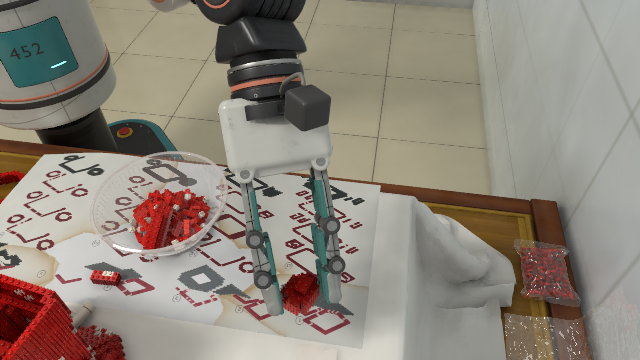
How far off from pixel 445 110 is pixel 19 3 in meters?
1.446

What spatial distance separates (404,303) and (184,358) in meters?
0.236

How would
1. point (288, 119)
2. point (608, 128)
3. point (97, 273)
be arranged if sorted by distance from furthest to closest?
point (608, 128), point (97, 273), point (288, 119)

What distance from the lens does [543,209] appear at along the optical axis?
3.135ft

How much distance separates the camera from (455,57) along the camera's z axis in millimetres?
2122

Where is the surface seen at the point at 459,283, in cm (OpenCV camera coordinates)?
(24.7, 18.3, 83.6)

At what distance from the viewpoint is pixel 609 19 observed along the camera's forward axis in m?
0.839

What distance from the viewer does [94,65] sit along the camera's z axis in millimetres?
1037

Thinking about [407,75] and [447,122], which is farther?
[407,75]

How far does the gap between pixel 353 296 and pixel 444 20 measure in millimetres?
2137

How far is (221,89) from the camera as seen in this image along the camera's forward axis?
1973 mm

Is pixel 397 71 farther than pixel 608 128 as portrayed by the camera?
Yes

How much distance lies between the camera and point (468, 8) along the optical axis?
243.4 centimetres

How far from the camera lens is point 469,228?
932 mm

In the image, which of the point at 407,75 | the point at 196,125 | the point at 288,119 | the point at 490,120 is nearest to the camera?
the point at 288,119

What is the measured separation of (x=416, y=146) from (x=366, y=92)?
368 millimetres

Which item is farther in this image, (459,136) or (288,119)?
(459,136)

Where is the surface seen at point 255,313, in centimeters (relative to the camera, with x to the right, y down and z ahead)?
(-6.9, 14.3, 50.5)

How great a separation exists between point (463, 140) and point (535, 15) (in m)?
0.541

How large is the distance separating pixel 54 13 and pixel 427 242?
0.815 metres

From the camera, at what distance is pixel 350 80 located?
200.8 centimetres

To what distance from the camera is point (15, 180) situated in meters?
1.030

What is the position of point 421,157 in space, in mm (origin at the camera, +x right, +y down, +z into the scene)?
(361, -80, 1678)
